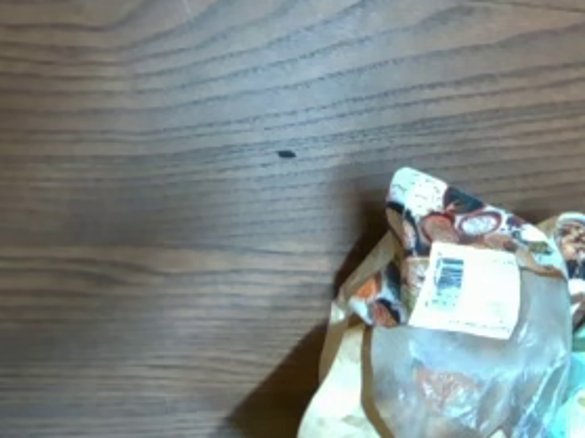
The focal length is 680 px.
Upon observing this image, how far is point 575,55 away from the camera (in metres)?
0.346

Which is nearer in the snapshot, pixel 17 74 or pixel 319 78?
pixel 17 74

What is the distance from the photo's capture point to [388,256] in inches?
12.04

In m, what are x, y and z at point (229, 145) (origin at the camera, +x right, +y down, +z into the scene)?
(-0.029, -0.034, 0.314)

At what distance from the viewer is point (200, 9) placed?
11.94 inches

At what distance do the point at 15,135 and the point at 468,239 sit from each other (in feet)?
0.657

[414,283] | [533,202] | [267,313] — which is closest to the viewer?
[414,283]

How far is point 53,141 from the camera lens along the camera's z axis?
29.8cm

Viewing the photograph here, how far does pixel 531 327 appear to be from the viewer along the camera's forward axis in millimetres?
311

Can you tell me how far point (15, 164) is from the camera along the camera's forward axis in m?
0.296

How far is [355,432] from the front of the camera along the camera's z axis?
0.298 metres

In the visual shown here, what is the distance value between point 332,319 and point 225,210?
0.075 m

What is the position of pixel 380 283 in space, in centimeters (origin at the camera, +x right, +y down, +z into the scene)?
(3.9, 2.8, 30.5)

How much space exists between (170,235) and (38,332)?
71 mm

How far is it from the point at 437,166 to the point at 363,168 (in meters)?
0.038

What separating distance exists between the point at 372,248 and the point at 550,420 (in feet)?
0.385

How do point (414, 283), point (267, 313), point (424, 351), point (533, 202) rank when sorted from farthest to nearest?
point (533, 202) → point (267, 313) → point (424, 351) → point (414, 283)

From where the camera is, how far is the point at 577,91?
34.9 centimetres

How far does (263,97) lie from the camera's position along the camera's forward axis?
315mm

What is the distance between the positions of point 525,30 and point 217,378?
230mm

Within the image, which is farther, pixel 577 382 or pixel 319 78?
pixel 577 382

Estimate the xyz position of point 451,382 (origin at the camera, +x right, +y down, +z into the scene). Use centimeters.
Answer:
(7.3, 7.4, 31.7)
